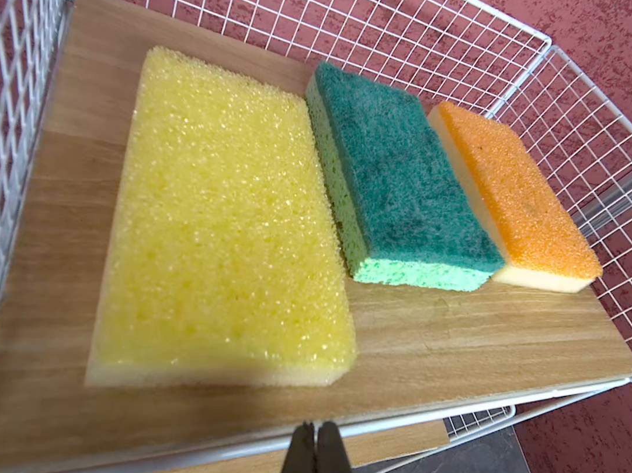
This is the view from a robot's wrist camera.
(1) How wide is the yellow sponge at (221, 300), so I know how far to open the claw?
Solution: Around 67 millimeters, I'd say.
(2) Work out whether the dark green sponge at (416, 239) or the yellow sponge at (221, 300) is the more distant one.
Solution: The farther one is the dark green sponge.
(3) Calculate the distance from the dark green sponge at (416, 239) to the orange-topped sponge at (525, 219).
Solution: It comes to 91 millimeters.
